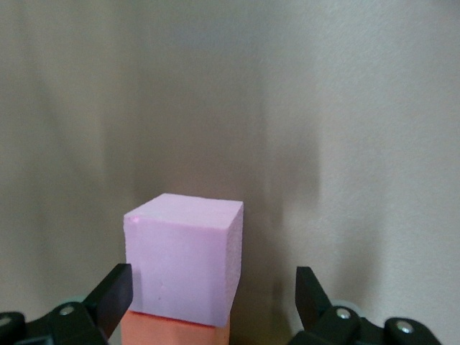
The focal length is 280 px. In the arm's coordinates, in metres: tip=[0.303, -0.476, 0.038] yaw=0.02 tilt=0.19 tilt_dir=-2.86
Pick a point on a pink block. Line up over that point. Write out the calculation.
Pink block: at (182, 269)
Spot straight below the gripper: (214, 280)
Error right in the image ≈ -0.015 m
Error up in the image ≈ 0.011 m
Image right, in the arm's axes = (cos(yaw), sin(yaw)) = (cos(0.02), sin(0.02)) = (1.000, 0.020)
Image up, in the arm's axes = (-sin(yaw), cos(yaw)) = (-0.020, 1.000)
Move = error right × image right + error up × image up = -0.015 × (1.000, 0.020) + 0.011 × (-0.020, 1.000) = (-0.015, 0.011) m
New position = tip + move = (0.303, -0.476) + (-0.015, 0.011) = (0.288, -0.465) m
Length of the move = √((-0.015)² + 0.011²) = 0.019 m
Lined up before moving (within 0.02 m)? 0.019 < 0.02, so yes
